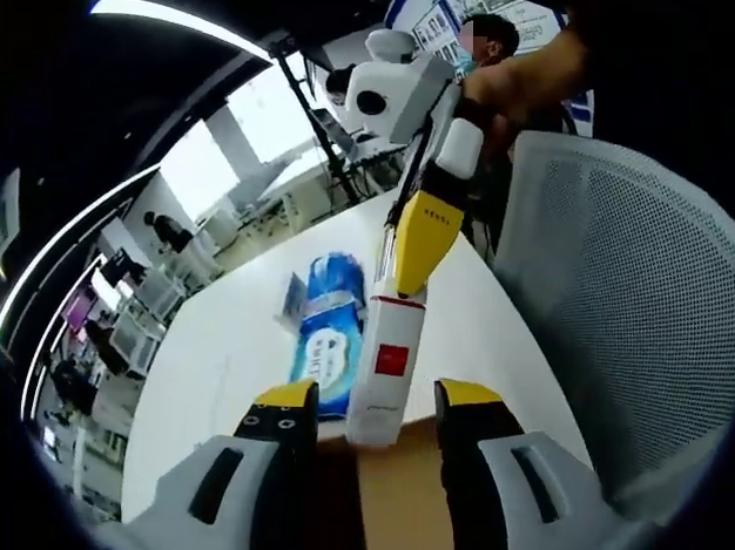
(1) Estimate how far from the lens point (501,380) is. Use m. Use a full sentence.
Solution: Measured from the camera, point (501,380) is 0.232 meters away.
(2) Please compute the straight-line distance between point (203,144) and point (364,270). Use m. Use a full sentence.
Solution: Point (203,144) and point (364,270) are 5.501 meters apart.
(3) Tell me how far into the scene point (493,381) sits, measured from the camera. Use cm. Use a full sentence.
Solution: The distance from the camera to point (493,381) is 23.6 centimeters.
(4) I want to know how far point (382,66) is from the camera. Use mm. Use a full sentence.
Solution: Looking through the camera, point (382,66) is about 125 millimeters away.
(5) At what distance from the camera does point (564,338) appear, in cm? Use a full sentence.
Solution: The camera sees point (564,338) at a depth of 21.5 centimeters.
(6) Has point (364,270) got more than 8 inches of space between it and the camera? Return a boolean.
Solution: true
